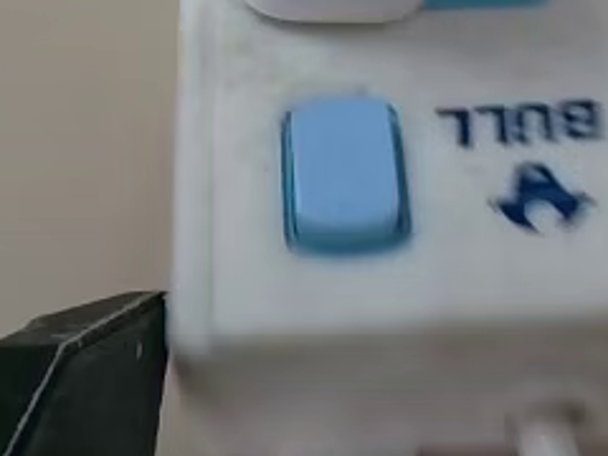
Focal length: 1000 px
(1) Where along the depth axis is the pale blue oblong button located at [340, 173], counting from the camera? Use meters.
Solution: 0.105
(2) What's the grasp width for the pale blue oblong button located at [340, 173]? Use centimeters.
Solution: 1.3
